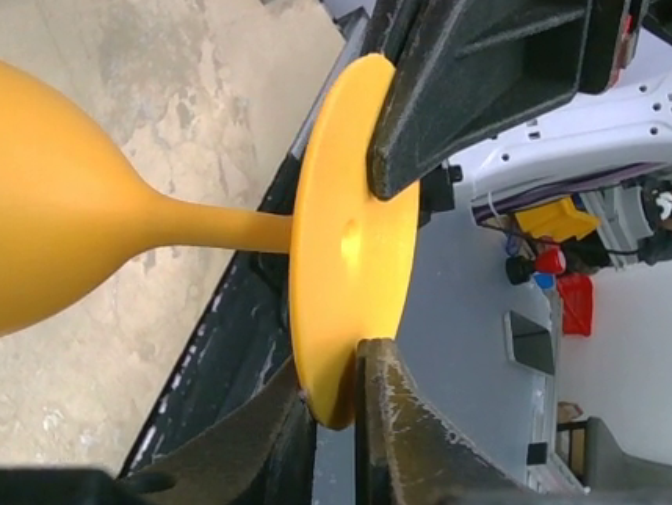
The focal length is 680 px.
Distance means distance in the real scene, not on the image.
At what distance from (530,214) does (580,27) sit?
2.592ft

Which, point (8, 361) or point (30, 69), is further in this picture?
point (30, 69)

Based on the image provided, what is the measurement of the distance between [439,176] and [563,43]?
32.2 cm

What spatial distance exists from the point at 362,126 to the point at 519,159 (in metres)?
0.385

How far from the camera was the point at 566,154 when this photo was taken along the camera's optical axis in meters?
0.483

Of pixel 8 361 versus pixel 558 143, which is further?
pixel 558 143

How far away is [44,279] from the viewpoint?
0.454ft

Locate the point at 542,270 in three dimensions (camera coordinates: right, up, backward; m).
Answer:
(0.292, -0.025, -0.929)

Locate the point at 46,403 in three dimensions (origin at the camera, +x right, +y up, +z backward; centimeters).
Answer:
(-15.9, -8.3, -38.4)

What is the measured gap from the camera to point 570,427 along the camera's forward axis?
2372 millimetres

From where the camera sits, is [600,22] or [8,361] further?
[8,361]

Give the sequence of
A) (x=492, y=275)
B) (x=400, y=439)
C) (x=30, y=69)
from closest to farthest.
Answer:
1. (x=400, y=439)
2. (x=30, y=69)
3. (x=492, y=275)

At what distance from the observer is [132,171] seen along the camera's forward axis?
0.478 feet

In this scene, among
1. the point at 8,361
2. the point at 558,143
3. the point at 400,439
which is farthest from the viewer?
the point at 558,143

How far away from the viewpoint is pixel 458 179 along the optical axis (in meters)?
0.502

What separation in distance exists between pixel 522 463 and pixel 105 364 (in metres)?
0.591

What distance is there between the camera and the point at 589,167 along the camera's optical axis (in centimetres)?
49.5

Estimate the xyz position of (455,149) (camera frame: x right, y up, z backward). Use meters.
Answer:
(0.029, 0.025, -0.163)

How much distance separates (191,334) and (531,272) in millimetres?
604

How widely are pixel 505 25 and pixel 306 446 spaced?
0.117 m

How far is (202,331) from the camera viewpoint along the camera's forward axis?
0.481 meters

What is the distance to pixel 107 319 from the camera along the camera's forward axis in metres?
0.426

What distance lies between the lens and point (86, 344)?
41.2cm
